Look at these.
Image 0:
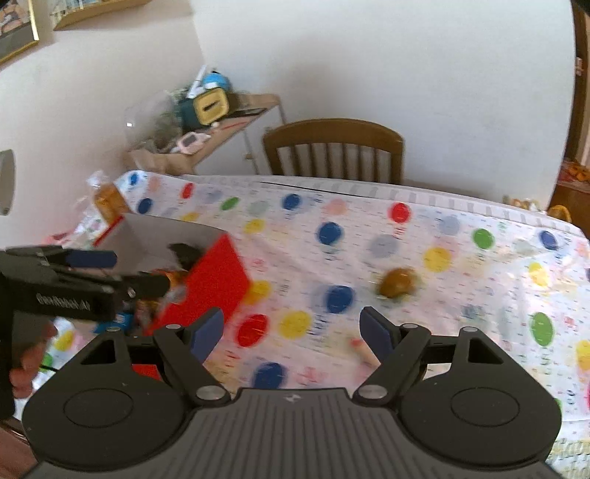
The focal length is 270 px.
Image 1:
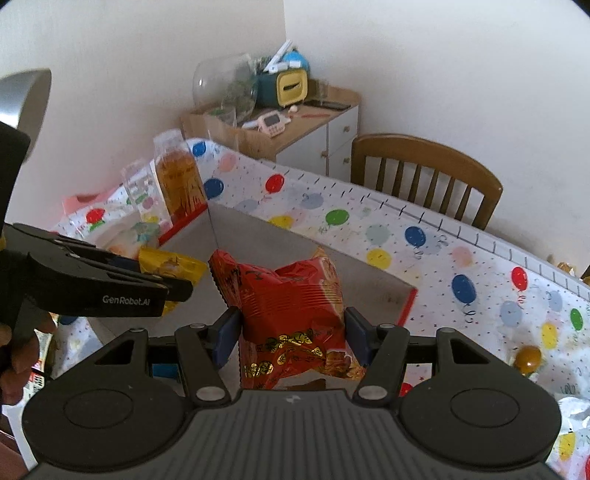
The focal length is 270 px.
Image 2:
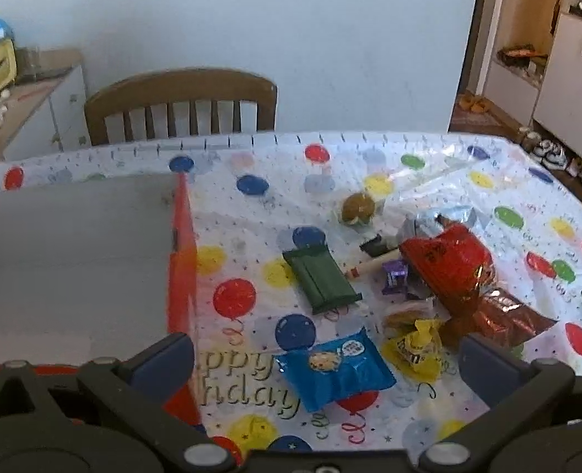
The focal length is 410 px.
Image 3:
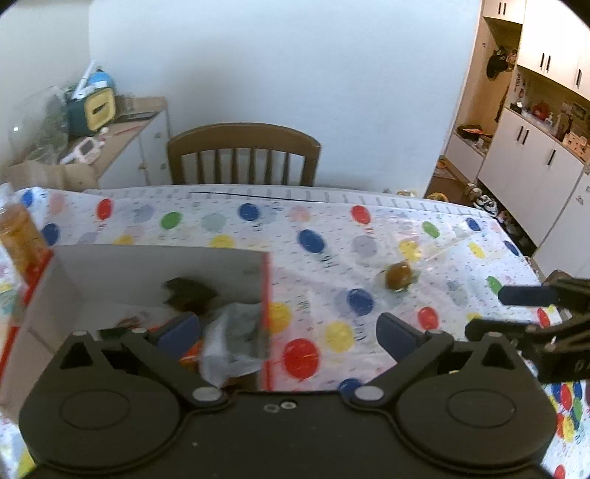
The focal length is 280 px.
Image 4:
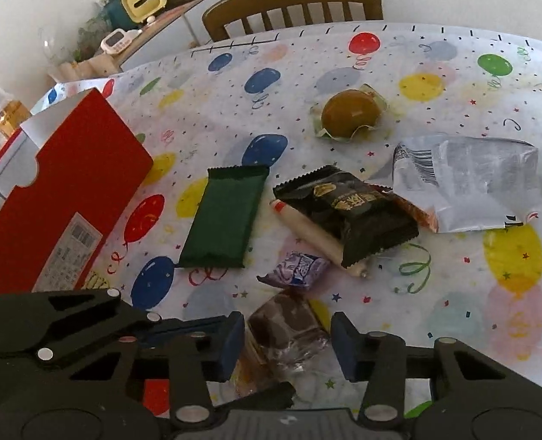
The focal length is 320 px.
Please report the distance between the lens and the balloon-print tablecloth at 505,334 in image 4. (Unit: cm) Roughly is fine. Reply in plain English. Depth: 12 centimeters.
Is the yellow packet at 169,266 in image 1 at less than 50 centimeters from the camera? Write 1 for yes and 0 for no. 1
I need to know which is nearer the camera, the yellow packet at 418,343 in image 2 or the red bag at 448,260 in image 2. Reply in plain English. The yellow packet sits closer.
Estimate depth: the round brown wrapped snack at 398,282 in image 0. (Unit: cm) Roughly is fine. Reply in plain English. I'd say 33 centimeters.
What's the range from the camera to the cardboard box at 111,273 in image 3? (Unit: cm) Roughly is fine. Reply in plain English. Roughly 28 centimeters from the viewpoint.
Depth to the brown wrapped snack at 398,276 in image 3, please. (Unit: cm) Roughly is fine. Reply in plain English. Approximately 38 centimeters.
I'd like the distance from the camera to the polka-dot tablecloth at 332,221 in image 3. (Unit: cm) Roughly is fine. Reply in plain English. The depth is 49 centimeters.
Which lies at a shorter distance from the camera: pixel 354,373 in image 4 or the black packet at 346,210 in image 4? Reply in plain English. Pixel 354,373 in image 4 is closest.
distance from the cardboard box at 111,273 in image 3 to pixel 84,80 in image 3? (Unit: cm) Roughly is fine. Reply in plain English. roughly 89 centimeters
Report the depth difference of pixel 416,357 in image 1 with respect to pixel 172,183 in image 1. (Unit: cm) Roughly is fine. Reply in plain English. Approximately -29 centimeters.
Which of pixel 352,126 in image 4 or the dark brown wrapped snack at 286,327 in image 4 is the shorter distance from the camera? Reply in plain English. The closer one is the dark brown wrapped snack at 286,327 in image 4.
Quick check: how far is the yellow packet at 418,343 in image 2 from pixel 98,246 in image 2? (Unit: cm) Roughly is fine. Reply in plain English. Best guess: 34 centimeters.
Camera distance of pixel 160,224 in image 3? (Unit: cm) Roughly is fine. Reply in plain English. 44 centimeters or so.
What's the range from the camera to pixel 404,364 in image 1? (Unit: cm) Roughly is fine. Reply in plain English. Roughly 7 centimeters from the viewpoint.
